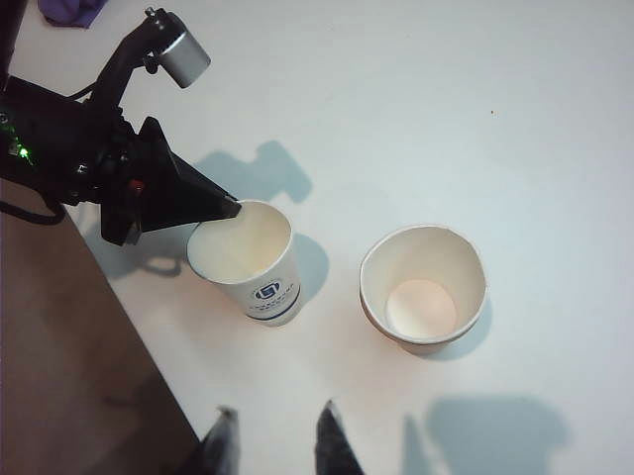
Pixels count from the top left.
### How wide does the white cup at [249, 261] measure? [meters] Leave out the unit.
0.088

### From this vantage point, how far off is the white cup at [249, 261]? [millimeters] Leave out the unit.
356

